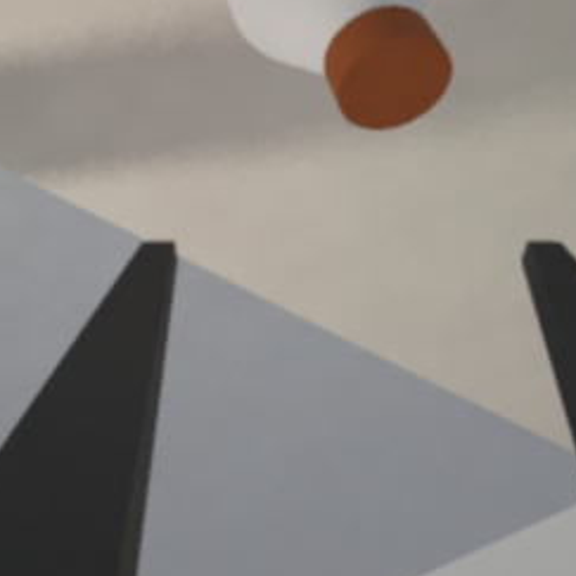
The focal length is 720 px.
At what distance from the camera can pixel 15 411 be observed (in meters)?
1.941

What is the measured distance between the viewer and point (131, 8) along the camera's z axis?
12.31 inches

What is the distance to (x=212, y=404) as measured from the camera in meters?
2.196

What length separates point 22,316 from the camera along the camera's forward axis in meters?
1.612

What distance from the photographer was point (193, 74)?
1.160 ft
